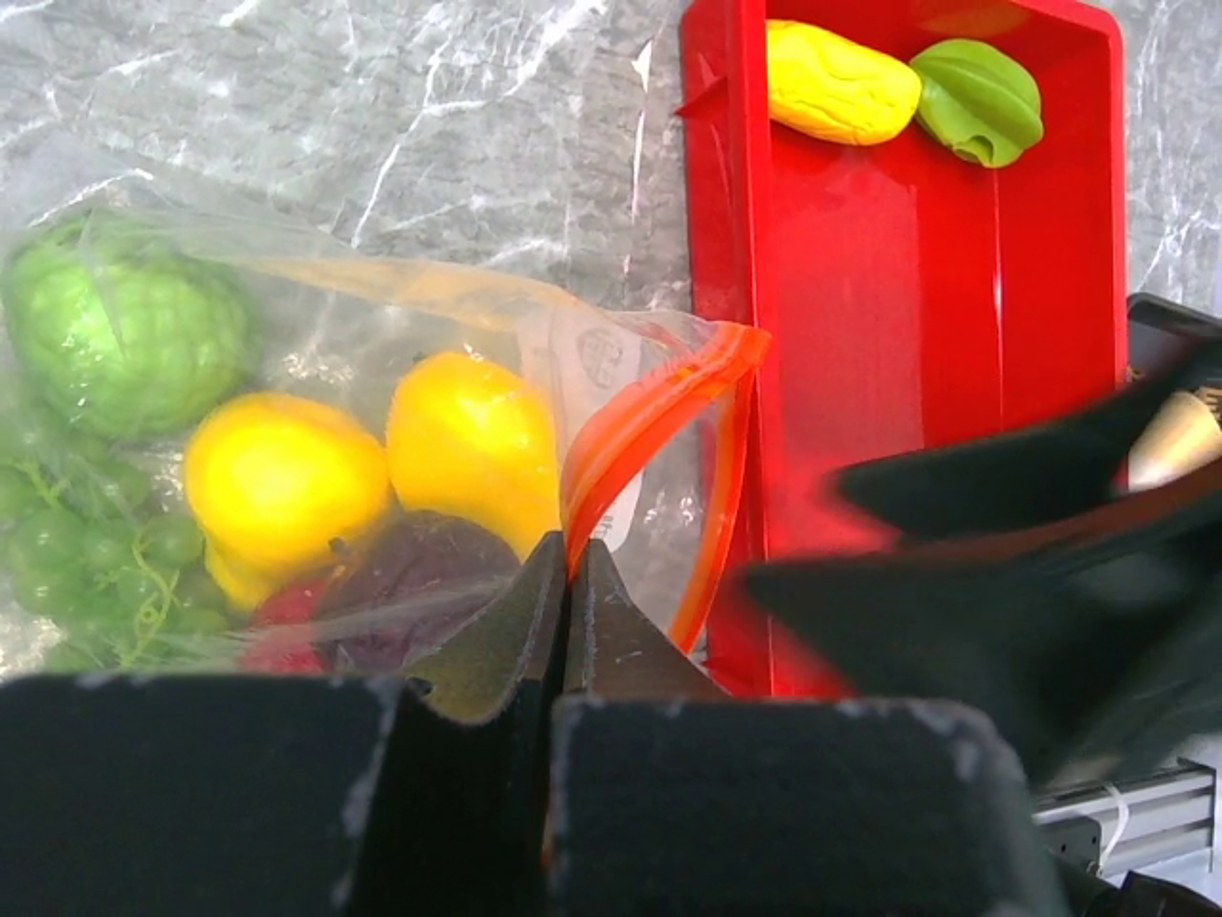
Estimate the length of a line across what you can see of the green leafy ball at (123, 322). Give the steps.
Physical size ~ 6.8 cm
Opposite edges: (38, 390), (202, 262)
Size in pixels = sqrt((202 - 38)**2 + (390 - 262)**2) = 208 px
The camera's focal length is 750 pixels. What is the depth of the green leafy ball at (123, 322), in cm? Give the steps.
Distance = focal length * physical size / size in pixels = 750 * 6.8 / 208 = 24.5 cm
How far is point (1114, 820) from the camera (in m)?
0.606
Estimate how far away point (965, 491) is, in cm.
23.8
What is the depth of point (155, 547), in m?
0.258
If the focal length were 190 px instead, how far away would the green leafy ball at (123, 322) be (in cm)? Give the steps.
Distance = focal length * physical size / size in pixels = 190 * 6.8 / 208 = 6.2 cm
